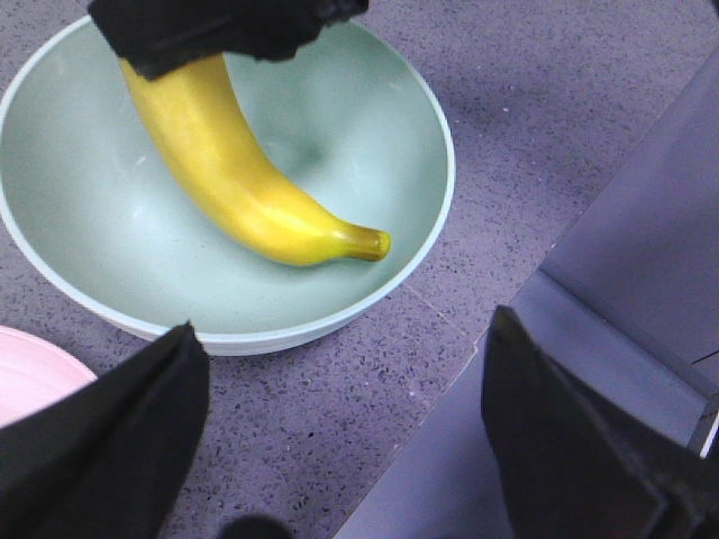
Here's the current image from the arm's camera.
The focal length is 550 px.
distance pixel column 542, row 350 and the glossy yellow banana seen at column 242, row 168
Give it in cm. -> 19.4
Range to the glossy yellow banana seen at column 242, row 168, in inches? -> 10.3
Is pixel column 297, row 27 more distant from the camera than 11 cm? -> Yes
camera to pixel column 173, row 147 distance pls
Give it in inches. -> 10.0
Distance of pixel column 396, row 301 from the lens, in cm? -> 32.2
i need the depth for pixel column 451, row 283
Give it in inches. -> 13.2
